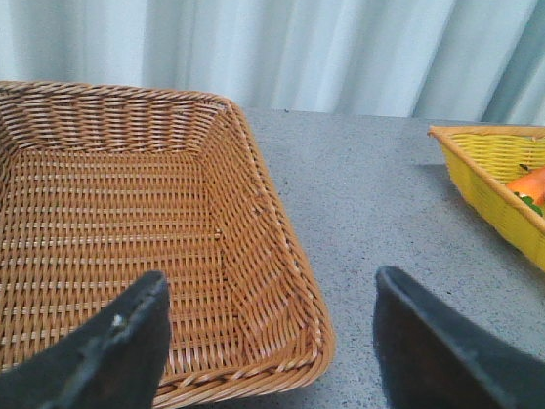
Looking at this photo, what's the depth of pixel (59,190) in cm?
40.9 centimeters
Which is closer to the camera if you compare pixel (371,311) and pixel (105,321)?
Pixel (105,321)
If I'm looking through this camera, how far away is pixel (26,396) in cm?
5.8 centimeters
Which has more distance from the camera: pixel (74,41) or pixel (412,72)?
Pixel (412,72)
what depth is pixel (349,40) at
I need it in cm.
66.4 centimeters
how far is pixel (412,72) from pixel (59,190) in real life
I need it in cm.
53.2 centimeters
